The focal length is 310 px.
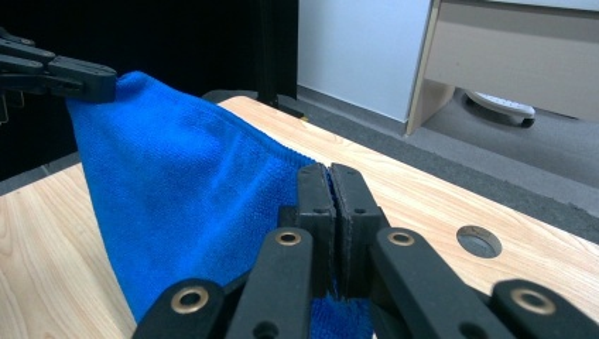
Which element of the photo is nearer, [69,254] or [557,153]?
[69,254]

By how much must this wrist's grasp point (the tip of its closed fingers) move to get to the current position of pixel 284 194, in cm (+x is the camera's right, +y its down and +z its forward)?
(-1.5, 0.5, 2.4)

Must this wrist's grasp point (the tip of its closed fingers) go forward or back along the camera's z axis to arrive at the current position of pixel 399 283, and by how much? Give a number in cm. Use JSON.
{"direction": "back", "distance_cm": 5.5}

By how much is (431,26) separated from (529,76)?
1.417 ft

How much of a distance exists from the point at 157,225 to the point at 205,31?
1646 mm

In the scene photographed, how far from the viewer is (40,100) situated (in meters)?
1.346

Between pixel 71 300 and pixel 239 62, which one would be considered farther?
pixel 239 62

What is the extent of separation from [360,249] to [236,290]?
33 millimetres

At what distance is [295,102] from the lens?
1.947 m

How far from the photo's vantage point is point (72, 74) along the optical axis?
219 mm

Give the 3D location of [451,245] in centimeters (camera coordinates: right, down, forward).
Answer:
(18.3, 9.1, 36.7)

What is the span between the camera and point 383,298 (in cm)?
6.9

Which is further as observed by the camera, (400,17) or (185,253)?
(400,17)

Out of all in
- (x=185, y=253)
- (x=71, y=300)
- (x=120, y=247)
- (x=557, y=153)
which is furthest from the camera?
(x=557, y=153)

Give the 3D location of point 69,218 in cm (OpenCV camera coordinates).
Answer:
(-31.2, 6.7, 41.5)

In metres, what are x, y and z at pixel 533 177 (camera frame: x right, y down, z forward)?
(1.031, 0.036, 1.340)

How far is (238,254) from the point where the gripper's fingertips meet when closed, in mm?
74

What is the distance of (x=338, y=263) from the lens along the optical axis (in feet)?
0.278

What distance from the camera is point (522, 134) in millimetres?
1602

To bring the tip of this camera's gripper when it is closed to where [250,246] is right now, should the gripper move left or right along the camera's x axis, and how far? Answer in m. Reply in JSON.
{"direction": "left", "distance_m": 0.033}

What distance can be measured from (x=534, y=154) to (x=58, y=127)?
2.273 metres

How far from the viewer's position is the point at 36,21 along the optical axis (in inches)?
43.88

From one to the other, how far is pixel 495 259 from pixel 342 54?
4.917 feet

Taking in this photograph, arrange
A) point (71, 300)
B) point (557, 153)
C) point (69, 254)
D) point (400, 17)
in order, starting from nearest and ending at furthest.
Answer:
point (71, 300), point (69, 254), point (400, 17), point (557, 153)

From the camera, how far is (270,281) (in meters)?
0.056

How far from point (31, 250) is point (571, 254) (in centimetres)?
64.5

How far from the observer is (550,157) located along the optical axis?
1.443 metres
